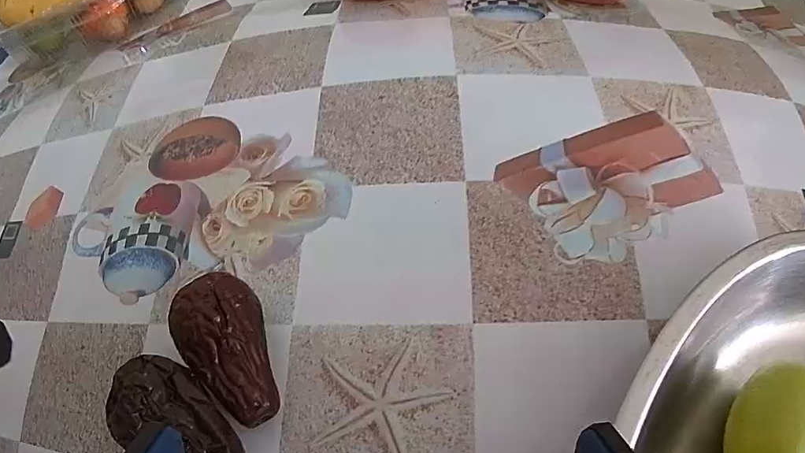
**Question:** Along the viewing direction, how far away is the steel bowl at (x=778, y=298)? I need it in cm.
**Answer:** 13.0 centimeters.

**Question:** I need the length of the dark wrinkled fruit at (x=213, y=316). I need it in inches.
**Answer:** 2.0 inches.

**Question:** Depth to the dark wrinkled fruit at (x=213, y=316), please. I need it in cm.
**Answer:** 14.7 centimeters.

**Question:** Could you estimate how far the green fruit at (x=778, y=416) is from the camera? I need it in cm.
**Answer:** 10.2 centimeters.

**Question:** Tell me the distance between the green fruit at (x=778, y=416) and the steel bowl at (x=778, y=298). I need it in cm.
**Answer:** 5.2 centimeters.

